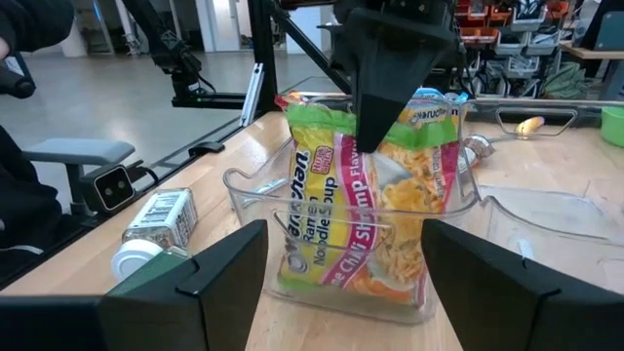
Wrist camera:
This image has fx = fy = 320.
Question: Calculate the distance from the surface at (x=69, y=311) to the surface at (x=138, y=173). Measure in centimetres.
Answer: 44.5 centimetres

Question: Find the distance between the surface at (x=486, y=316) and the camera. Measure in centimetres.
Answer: 7.3 centimetres

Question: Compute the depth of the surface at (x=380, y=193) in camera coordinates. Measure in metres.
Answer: 0.187 metres

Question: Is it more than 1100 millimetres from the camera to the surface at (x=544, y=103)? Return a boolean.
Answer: false

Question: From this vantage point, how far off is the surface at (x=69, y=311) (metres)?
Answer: 0.034 metres

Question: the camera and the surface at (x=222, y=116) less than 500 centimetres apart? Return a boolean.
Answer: true

